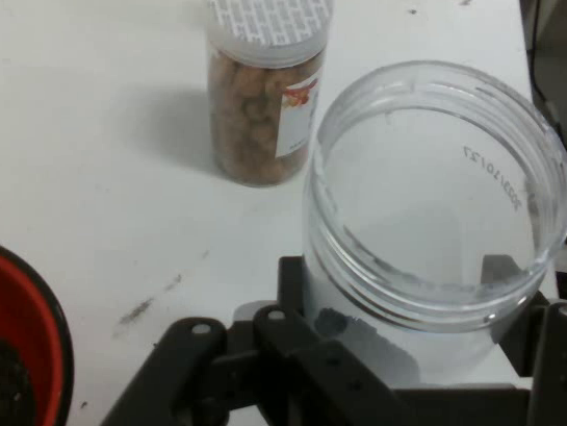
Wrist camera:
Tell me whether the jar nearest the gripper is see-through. Yes, the jar nearest the gripper is see-through.
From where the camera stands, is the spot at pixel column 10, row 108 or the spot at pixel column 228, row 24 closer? the spot at pixel column 228, row 24
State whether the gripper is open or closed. The gripper is open, with its jaws apart on either side of a clear jar.
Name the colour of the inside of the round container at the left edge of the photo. Red, with dark contents
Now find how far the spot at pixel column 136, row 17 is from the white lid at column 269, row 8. 19.4 centimetres
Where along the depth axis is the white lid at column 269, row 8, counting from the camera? 30.8 centimetres
